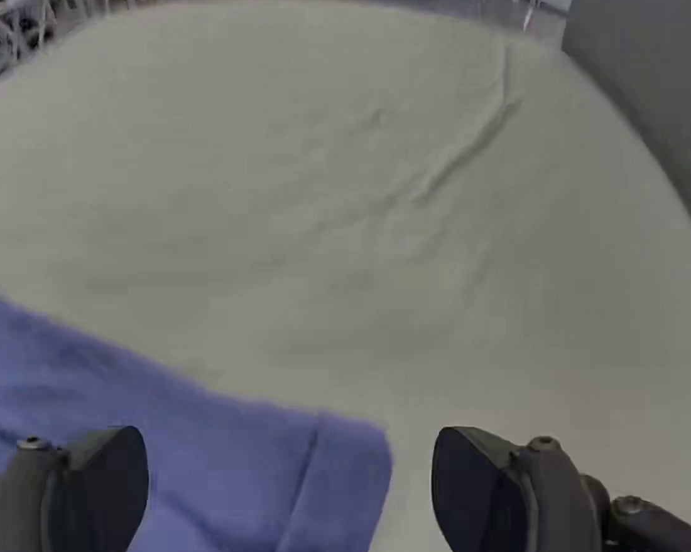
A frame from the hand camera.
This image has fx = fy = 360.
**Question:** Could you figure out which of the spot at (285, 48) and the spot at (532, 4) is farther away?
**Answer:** The spot at (532, 4)

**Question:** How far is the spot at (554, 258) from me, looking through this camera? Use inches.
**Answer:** Approximately 15.2 inches

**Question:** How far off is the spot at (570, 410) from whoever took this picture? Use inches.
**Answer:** Approximately 11.1 inches

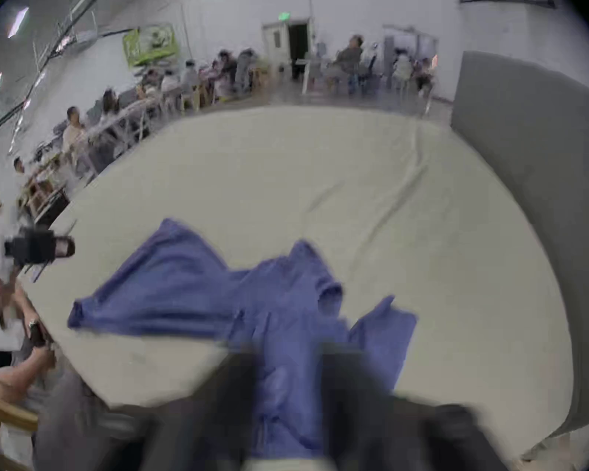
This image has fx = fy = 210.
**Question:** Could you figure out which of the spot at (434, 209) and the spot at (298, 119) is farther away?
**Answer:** The spot at (298, 119)

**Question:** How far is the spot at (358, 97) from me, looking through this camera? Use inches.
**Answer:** Approximately 146.5 inches

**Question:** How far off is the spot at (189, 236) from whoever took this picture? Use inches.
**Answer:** Approximately 16.2 inches

